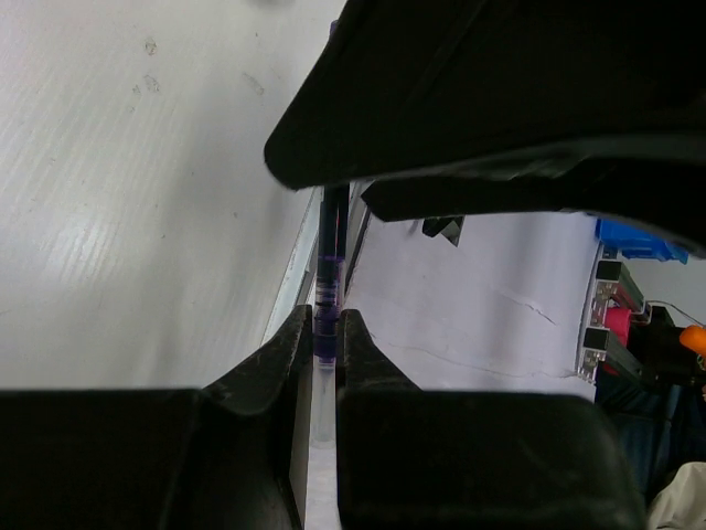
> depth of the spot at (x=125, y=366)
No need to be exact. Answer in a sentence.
Measured from the camera, the spot at (x=125, y=366) is 19 cm away.
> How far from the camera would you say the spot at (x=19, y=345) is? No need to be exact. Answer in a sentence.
The spot at (x=19, y=345) appears at a camera distance of 16 cm.
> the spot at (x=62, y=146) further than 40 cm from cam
no
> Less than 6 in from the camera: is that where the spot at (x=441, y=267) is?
no
